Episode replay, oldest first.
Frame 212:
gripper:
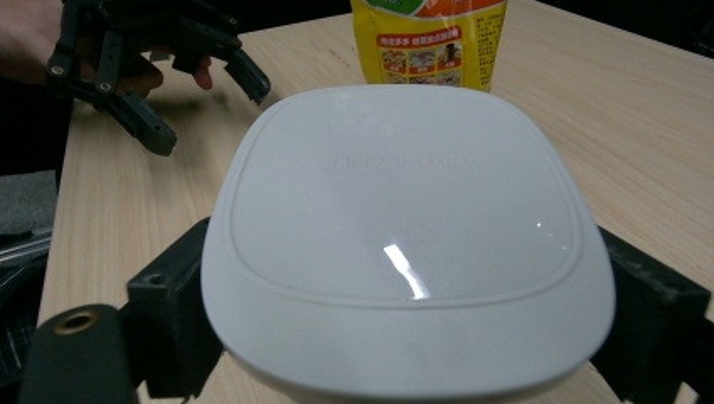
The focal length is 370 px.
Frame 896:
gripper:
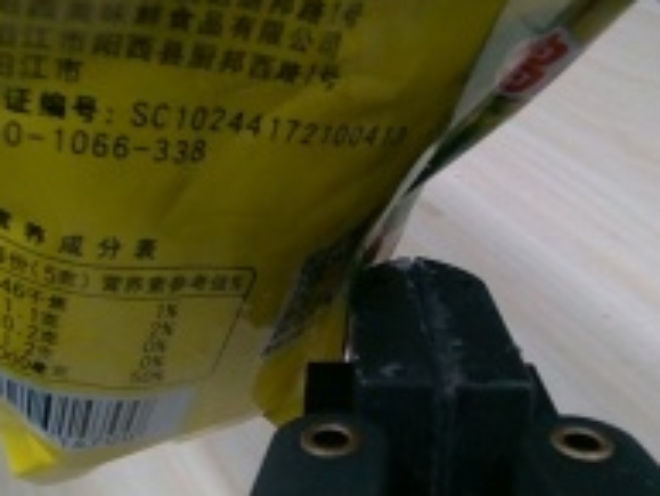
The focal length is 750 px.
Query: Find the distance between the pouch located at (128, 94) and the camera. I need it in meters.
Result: 0.081
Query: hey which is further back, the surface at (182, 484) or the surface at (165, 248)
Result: surface at (182, 484)
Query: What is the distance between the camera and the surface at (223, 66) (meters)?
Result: 0.082
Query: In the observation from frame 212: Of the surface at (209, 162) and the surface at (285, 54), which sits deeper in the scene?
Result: surface at (285, 54)
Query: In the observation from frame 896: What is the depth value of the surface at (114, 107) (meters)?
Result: 0.082
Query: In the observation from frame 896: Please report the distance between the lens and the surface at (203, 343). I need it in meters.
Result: 0.094
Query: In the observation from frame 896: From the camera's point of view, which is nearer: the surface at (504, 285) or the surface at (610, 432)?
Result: surface at (610, 432)
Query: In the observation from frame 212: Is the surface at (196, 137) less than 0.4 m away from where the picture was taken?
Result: Yep
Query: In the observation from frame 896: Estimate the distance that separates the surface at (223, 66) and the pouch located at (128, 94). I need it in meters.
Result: 0.011
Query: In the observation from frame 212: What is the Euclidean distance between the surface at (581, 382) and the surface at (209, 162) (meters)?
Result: 0.260
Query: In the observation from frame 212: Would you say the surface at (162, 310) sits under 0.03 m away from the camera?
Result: Nope
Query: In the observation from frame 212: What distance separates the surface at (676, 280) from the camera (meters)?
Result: 0.067
